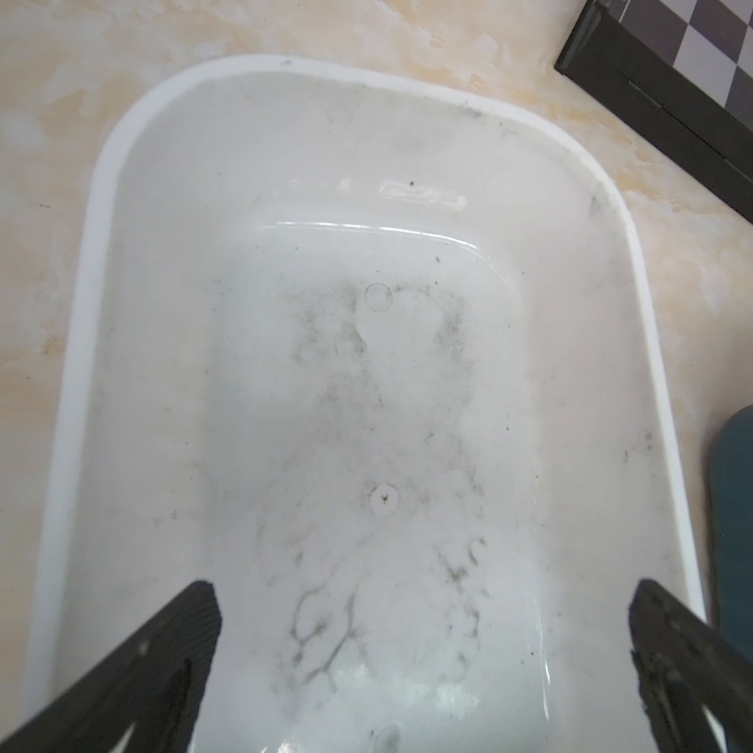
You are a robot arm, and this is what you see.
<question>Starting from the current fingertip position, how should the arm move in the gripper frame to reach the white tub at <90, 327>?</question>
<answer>Left 7.5 centimeters, up 5.3 centimeters, forward 2.6 centimeters.</answer>
